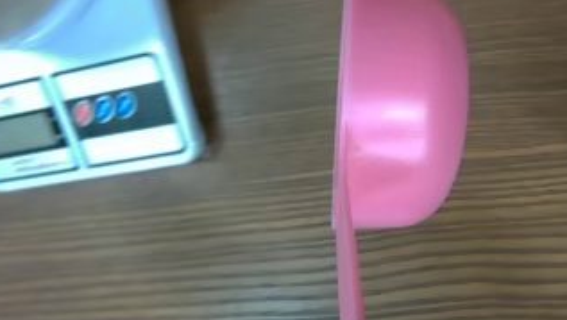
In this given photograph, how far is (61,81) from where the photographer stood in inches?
13.48

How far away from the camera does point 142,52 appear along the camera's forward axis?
12.61 inches

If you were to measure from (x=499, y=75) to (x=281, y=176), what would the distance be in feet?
0.424

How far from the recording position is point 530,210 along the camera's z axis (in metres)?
0.281

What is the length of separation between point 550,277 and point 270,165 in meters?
0.163

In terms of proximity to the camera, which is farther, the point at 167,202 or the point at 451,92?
the point at 167,202

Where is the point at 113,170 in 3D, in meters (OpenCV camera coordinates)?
(-0.096, 0.007, 0.352)

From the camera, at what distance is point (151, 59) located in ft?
1.048

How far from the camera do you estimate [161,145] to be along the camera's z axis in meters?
0.335

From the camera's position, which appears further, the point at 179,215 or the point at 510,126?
the point at 179,215

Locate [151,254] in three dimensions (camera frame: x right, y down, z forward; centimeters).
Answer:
(-8.0, 6.0, 37.4)

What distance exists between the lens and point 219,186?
345mm

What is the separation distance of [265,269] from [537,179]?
0.536 feet

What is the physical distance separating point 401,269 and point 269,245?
0.079 meters

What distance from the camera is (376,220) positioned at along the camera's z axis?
14.9cm

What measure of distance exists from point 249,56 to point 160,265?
0.144 m

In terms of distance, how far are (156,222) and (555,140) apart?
23.6cm

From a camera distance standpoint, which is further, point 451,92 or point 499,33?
point 499,33

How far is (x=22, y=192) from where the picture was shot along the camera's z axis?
400 millimetres

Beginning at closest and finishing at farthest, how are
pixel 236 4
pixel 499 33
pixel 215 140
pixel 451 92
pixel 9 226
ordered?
pixel 451 92 < pixel 499 33 < pixel 236 4 < pixel 215 140 < pixel 9 226

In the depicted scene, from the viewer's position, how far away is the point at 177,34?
13.17 inches

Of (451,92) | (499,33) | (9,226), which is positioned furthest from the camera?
(9,226)

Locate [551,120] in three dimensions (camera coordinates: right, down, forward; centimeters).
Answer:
(13.1, -2.0, 26.9)
